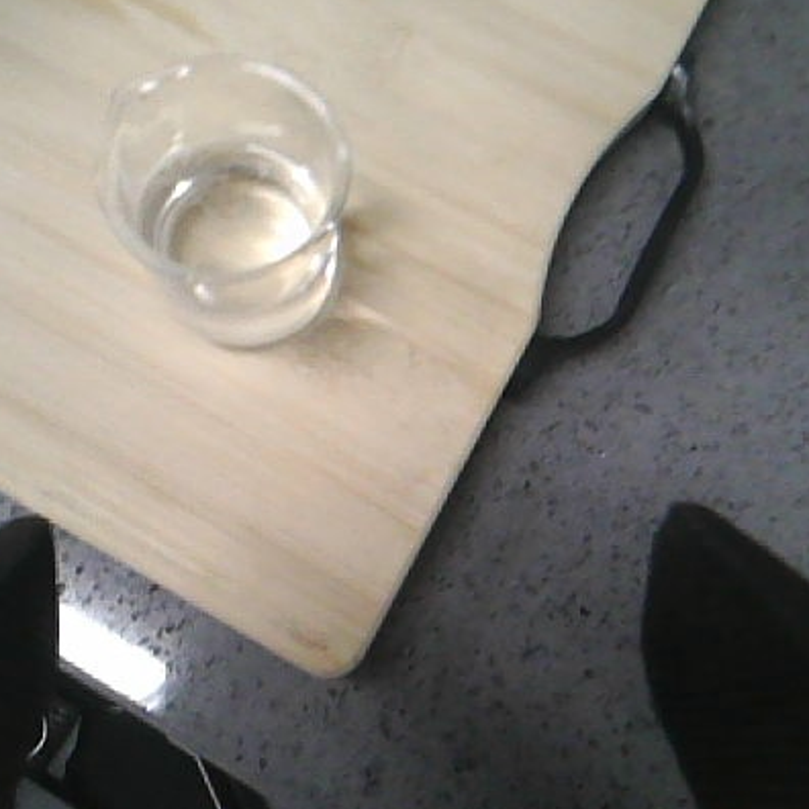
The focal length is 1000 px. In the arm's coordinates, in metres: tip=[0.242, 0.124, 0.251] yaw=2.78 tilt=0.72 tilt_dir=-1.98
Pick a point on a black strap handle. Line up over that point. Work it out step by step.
Black strap handle: at (548, 348)
Where the gripper would land: (354, 632)
Offset right in the image: about 0.050 m
Offset up in the image: about 0.067 m
Image right, in the arm's axes = (cos(yaw), sin(yaw)) = (cos(2.78), sin(2.78)) = (-0.935, 0.354)
Image up, in the arm's axes = (-sin(yaw), cos(yaw)) = (-0.354, -0.935)
Move = offset right * image right + offset up * image up = 0.050 * (-0.935, 0.354) + 0.067 * (-0.354, -0.935) = (-0.070, -0.045) m
Goal = tip + move = (0.242, 0.124) + (-0.070, -0.045) = (0.172, 0.079) m
Distance to move = sqrt((-0.070)^2 + (-0.045)^2) = 0.083 m
Lined up before moving (within 0.02 m)? 0.083 >= 0.02, so no
